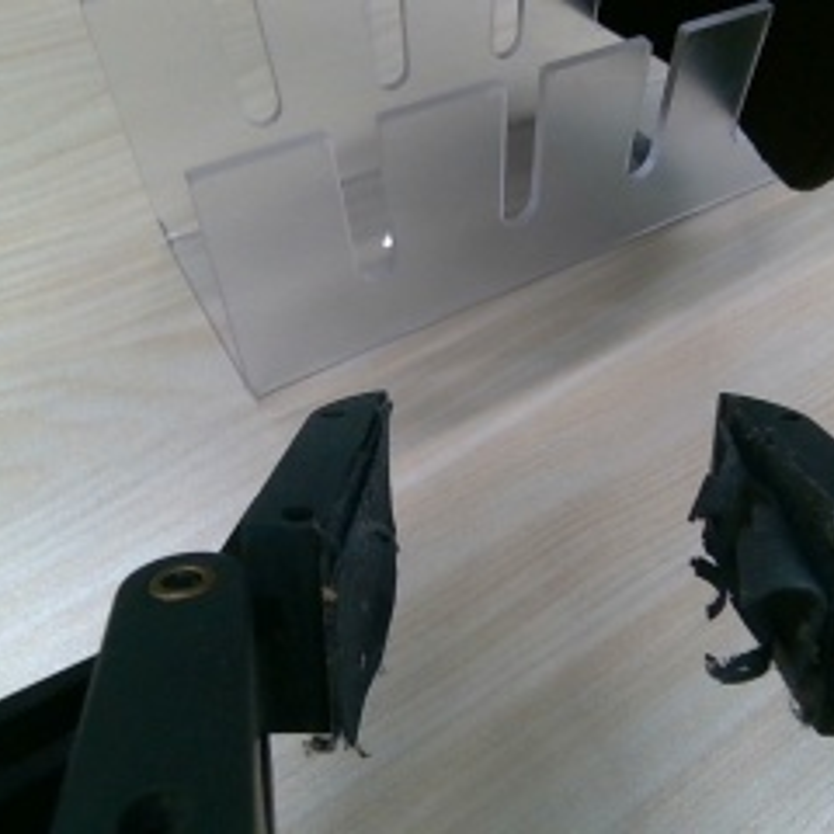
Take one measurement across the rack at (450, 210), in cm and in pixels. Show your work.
True span ≈ 17.2 cm
Opposite edges: (151, 196), (738, 196)
Apparent span = 738 − 151 = 587 px
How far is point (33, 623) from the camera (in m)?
0.152
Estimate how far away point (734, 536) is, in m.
0.096
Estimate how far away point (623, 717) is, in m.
0.150
